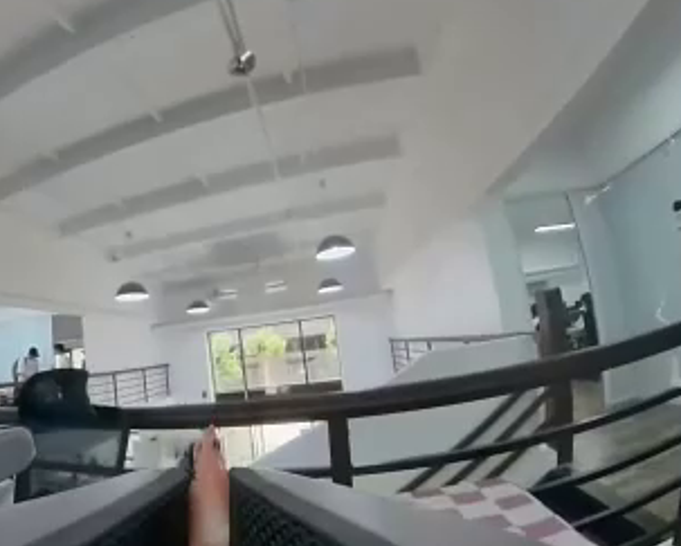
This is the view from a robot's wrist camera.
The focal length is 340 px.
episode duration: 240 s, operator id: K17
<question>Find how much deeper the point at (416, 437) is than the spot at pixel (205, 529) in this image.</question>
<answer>around 2.21 metres</answer>
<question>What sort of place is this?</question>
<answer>It's an upper level of an airy indoor space with white walls, a beamed ceiling and hanging dome lamps.</answer>
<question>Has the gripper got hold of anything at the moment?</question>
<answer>A slim pinkish-orange object with a pointed tip shows between the jaws, but it isn't clear whether they're actually gripping it.</answer>
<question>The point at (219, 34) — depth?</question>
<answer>around 2.42 metres</answer>
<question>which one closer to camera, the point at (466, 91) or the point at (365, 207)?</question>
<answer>the point at (466, 91)</answer>
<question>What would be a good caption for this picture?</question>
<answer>A gripper's view over an upstairs railing in a bright, white, high-ceilinged building.</answer>
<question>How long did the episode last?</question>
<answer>The episode lasted 240 seconds.</answer>
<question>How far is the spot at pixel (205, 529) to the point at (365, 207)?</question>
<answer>around 5.70 metres</answer>
